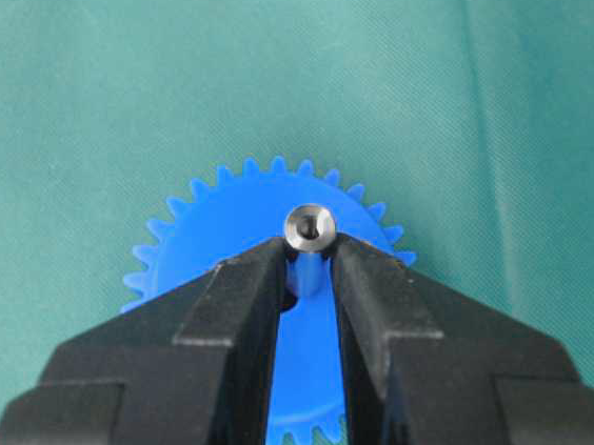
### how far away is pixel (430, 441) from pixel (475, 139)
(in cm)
21.4 cm

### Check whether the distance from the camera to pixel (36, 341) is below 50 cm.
yep

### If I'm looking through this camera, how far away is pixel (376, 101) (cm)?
27.2 cm

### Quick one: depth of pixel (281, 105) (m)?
0.269 m

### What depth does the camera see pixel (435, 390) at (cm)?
7.9 cm

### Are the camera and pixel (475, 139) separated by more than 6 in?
yep

